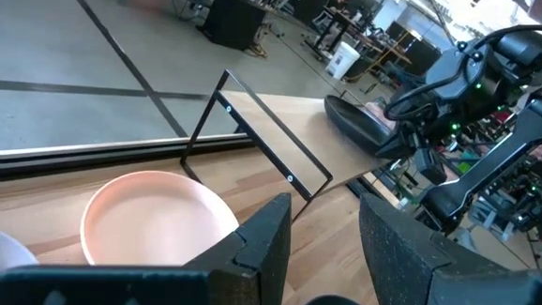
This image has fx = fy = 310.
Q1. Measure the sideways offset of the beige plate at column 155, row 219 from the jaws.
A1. left: 19.7 cm

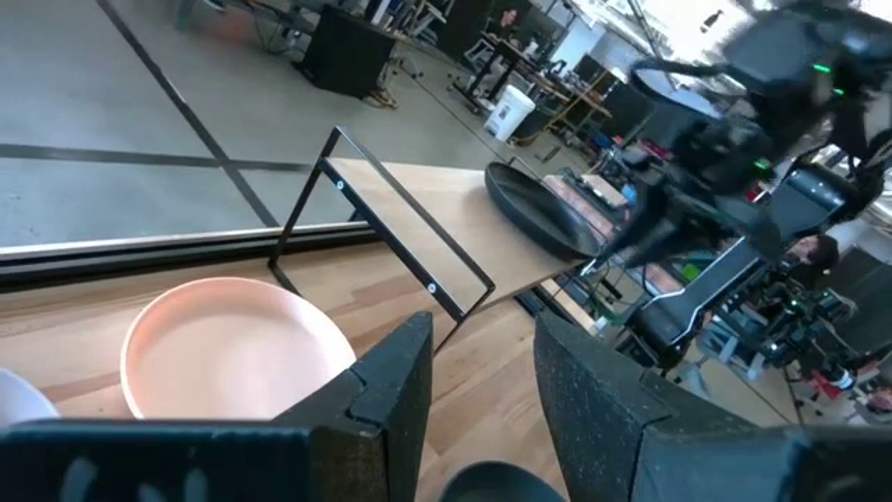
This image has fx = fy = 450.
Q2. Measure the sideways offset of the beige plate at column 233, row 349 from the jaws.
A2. left: 19.5 cm

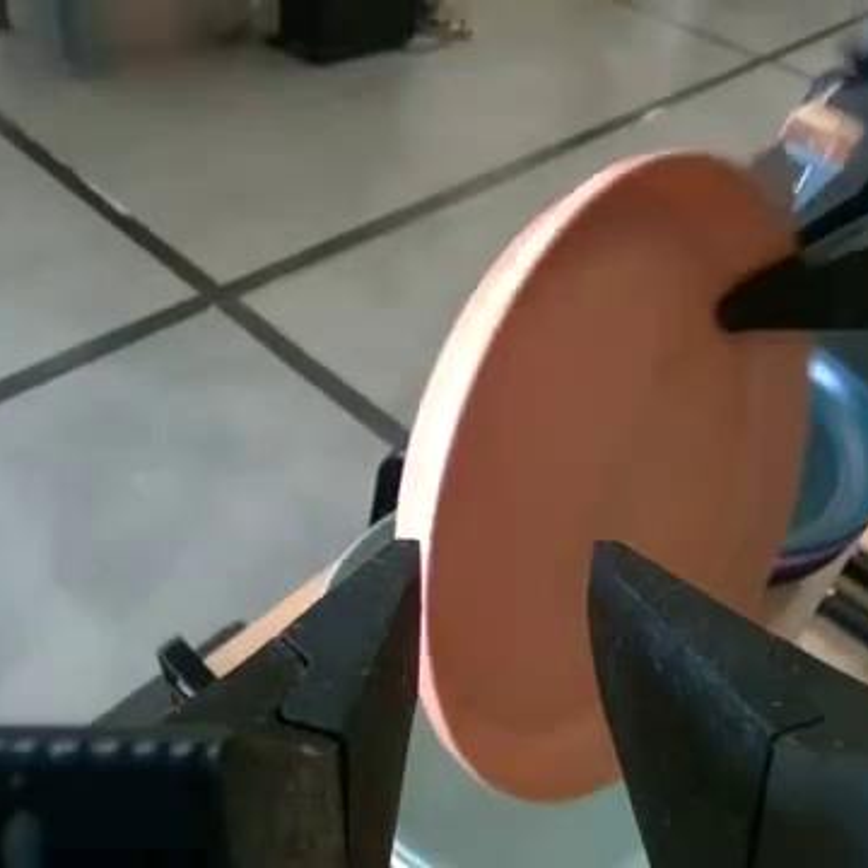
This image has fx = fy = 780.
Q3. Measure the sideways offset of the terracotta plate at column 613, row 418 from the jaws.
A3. right: 4.2 cm

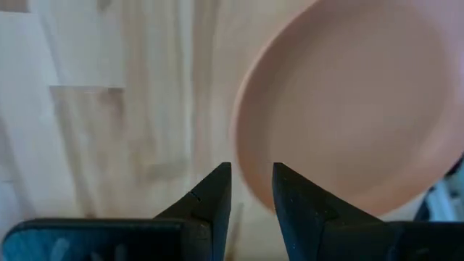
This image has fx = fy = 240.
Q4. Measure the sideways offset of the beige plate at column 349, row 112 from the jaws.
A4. right: 8.1 cm

